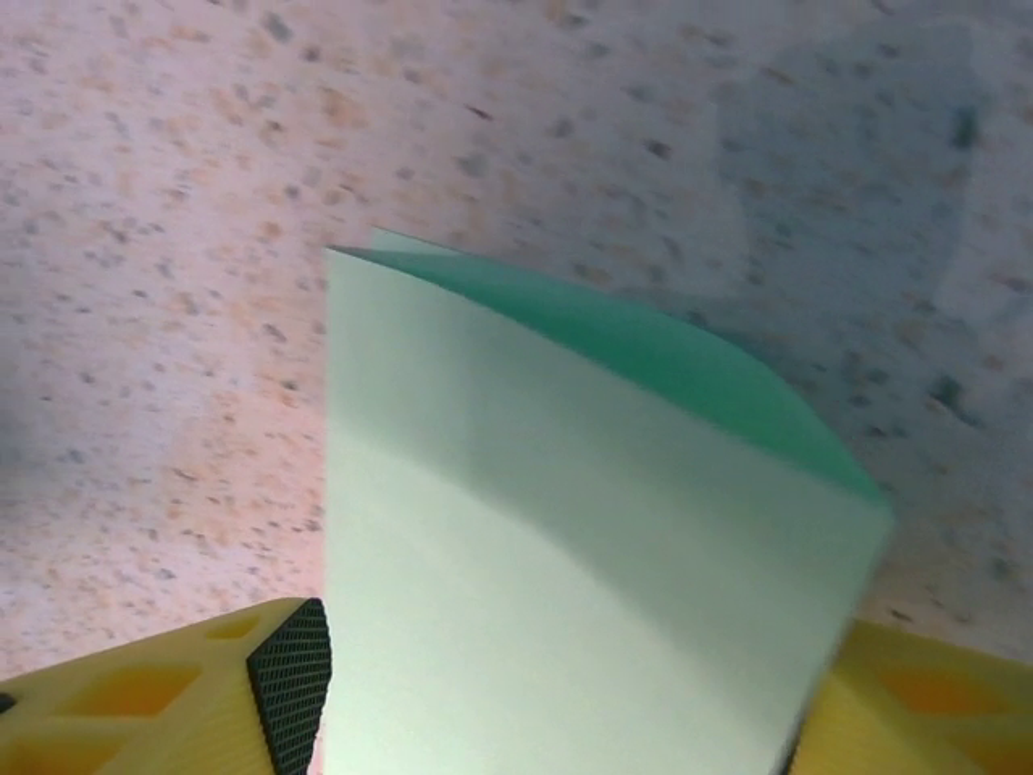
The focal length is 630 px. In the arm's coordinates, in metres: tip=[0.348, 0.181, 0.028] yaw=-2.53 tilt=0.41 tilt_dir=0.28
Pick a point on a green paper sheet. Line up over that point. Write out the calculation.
Green paper sheet: at (604, 544)
Spot straight below the gripper: (567, 562)
Offset right in the picture ≈ 0.007 m
Offset up in the picture ≈ 0.005 m
Picture right, in the arm's axes = (cos(yaw), sin(yaw)) = (cos(-2.53), sin(-2.53)) = (-0.819, -0.574)
Picture up, in the arm's axes = (-sin(yaw), cos(yaw)) = (0.574, -0.819)
Move = offset right × picture right + offset up × picture up = 0.007 × (-0.819, -0.574) + 0.005 × (0.574, -0.819) = (-0.003, -0.008) m
Goal = tip + move = (0.348, 0.181) + (-0.003, -0.008) = (0.345, 0.173) m
Length of the move = √((-0.003)² + (-0.008)²) = 0.009 m
Lined up before moving (within 0.02 m)? 0.009 < 0.02, so yes
